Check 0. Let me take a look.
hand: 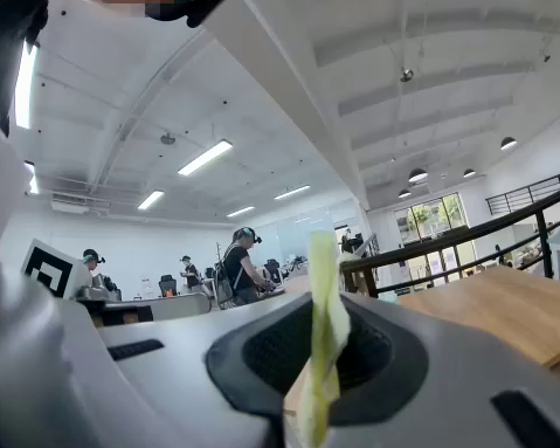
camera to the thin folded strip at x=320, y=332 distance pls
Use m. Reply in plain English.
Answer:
The depth of the thin folded strip at x=320, y=332 is 0.09 m.
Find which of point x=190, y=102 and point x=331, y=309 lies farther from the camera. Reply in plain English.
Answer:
Seen from the camera, of point x=190, y=102 and point x=331, y=309 the further one is point x=190, y=102.
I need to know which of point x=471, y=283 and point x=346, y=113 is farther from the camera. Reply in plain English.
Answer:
Looking at point x=471, y=283 and point x=346, y=113, the one further back is point x=346, y=113.
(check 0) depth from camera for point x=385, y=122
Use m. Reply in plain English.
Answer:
Point x=385, y=122 lies at roughly 3.21 m from the camera.
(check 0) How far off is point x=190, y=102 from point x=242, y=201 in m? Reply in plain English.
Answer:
The vector from point x=242, y=201 to point x=190, y=102 has a length of 4.31 m.
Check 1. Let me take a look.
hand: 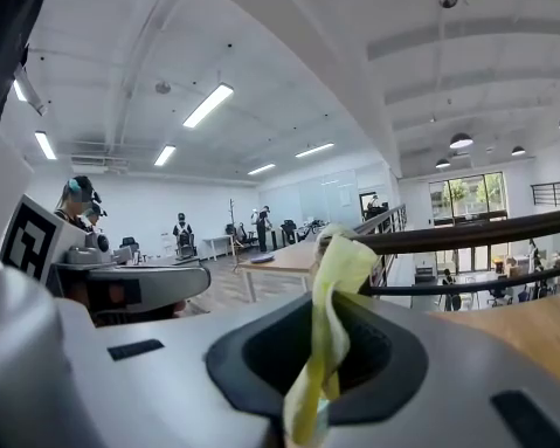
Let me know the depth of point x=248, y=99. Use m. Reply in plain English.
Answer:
Point x=248, y=99 appears at a camera distance of 3.21 m.
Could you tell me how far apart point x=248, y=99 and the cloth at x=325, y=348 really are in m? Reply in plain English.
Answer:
The distance separating point x=248, y=99 and the cloth at x=325, y=348 is roughly 4.13 m.
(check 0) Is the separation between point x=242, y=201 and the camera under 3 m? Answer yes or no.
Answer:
No.
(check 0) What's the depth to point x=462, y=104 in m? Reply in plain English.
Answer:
From where the picture was taken, point x=462, y=104 is about 2.21 m away.
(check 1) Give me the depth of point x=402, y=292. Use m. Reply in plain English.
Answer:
The distance between the lens and point x=402, y=292 is 0.57 m.
